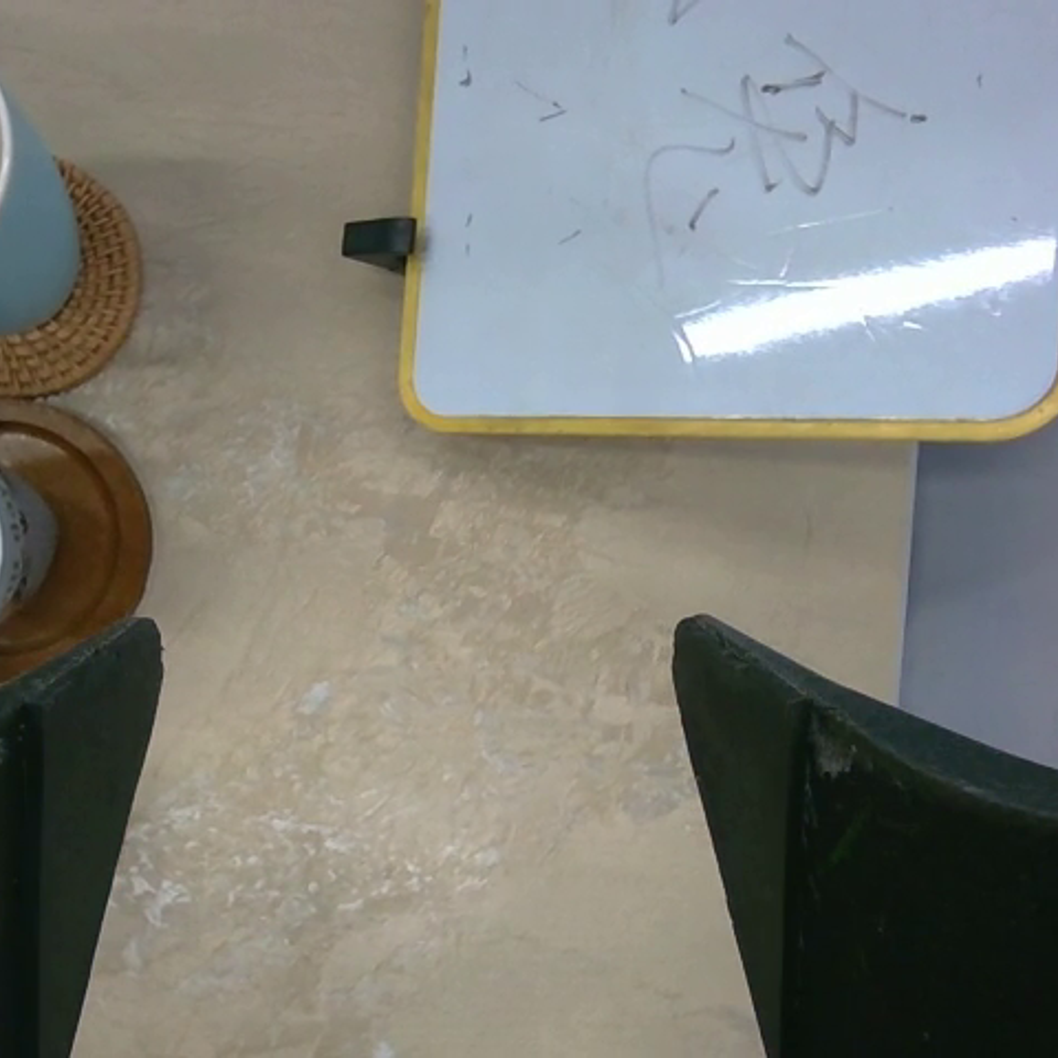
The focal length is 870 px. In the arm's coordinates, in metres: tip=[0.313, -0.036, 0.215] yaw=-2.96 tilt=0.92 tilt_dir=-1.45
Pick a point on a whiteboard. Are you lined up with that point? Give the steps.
Whiteboard: at (704, 214)
Where the gripper would land if it went straight down: (379, 592)
Error right in the picture ~ 0.102 m
Error up in the picture ~ 0.123 m
Picture right, in the arm's axes = (cos(yaw), sin(yaw)) = (cos(-2.96), sin(-2.96)) = (-0.984, -0.181)
Picture up, in the arm's axes = (-sin(yaw), cos(yaw)) = (0.181, -0.984)
Move = error right * picture right + error up * picture up = 0.102 * (-0.984, -0.181) + 0.123 * (0.181, -0.984) = (-0.078, -0.139) m
Goal = tip + move = (0.313, -0.036) + (-0.078, -0.139) = (0.235, -0.175) m
Distance to move = sqrt((-0.078)**2 + (-0.139)**2) = 0.159 m
Lined up (within 0.02 m)? 0.159 >= 0.02, so no
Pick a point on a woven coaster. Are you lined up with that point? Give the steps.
Woven coaster: at (42, 362)
Where the gripper would land if it went straight down: (379, 592)
Error right in the picture ~ -0.131 m
Error up in the picture ~ 0.090 m
Picture right, in the arm's axes = (cos(yaw), sin(yaw)) = (cos(-2.96), sin(-2.96)) = (-0.984, -0.181)
Picture up, in the arm's axes = (-sin(yaw), cos(yaw)) = (0.181, -0.984)
Move = error right * picture right + error up * picture up = -0.131 * (-0.984, -0.181) + 0.090 * (0.181, -0.984) = (0.145, -0.065) m
Goal = tip + move = (0.313, -0.036) + (0.145, -0.065) = (0.458, -0.101) m
Distance to move = sqrt(0.145**2 + (-0.065)**2) = 0.159 m
Lined up (within 0.02 m)? 0.159 >= 0.02, so no
